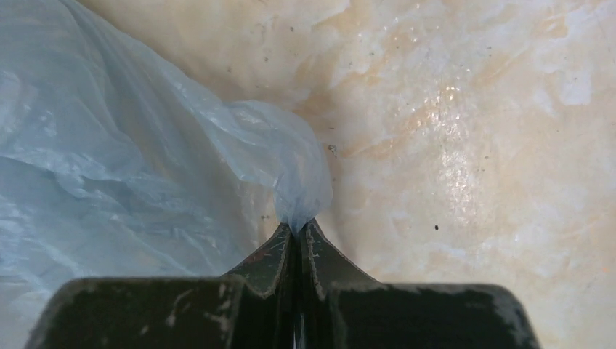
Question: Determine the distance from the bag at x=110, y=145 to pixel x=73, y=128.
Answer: 2.1 cm

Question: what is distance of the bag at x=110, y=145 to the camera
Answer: 16.3 cm

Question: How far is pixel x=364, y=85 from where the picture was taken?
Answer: 14.5 cm

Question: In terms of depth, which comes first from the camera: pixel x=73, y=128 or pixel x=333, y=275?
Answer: pixel x=333, y=275

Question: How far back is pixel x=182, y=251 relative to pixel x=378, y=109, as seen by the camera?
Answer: 3.3 cm

